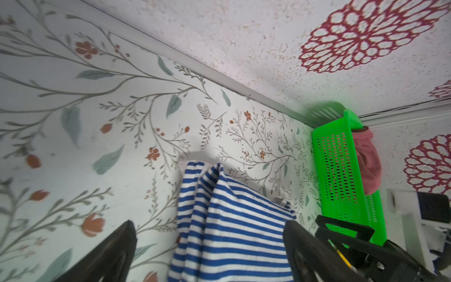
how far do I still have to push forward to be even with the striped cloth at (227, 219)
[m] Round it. The striped cloth at (227, 219): 0.06 m.
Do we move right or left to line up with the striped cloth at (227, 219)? Easy: right.
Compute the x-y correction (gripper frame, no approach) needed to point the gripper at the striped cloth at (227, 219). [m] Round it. Shift 0.01 m to the right and 0.07 m down.
